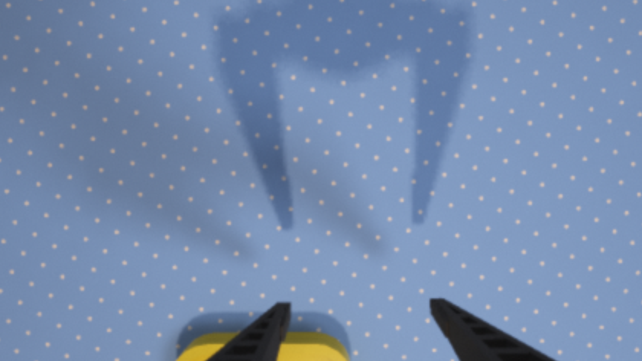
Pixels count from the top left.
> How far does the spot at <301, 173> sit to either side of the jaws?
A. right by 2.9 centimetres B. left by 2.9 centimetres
B
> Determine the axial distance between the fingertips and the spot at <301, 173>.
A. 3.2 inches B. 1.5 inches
B
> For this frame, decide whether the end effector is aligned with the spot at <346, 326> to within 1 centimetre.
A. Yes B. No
B
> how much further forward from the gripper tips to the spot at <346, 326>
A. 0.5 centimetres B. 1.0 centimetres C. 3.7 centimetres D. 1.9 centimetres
C
